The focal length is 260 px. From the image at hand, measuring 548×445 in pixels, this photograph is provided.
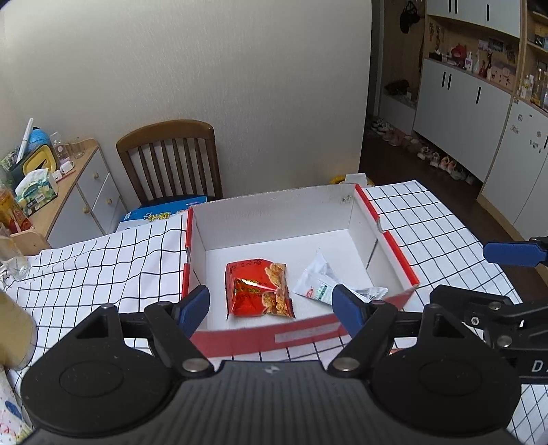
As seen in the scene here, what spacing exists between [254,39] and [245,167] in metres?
0.60

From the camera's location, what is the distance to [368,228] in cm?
38.2

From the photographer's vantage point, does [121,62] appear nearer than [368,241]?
No

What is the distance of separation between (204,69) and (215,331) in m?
0.97

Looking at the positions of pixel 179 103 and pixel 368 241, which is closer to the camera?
pixel 368 241

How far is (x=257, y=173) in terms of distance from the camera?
49.39 inches

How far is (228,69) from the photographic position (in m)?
0.88

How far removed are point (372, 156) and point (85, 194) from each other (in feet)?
7.25

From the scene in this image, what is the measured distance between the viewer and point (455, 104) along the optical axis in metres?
1.56

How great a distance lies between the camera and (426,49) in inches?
63.27

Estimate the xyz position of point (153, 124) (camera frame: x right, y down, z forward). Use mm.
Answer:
(-493, -439, 938)

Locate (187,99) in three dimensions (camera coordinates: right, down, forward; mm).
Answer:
(-341, -527, 915)

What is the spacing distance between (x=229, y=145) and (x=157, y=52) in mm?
540

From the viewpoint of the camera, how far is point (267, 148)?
1.18 meters

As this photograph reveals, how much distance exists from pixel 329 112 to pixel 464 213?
1.37 metres

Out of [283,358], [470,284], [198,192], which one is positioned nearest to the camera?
[283,358]

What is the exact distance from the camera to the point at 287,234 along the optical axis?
46.4 cm

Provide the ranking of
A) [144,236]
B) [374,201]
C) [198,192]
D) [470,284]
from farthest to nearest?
1. [198,192]
2. [374,201]
3. [144,236]
4. [470,284]

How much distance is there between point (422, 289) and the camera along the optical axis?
37.3cm

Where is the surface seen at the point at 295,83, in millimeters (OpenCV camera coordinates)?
(105, -629, 986)

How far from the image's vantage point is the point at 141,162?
1.02 metres

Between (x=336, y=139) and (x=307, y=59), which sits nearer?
(x=307, y=59)

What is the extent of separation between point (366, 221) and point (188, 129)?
0.81m
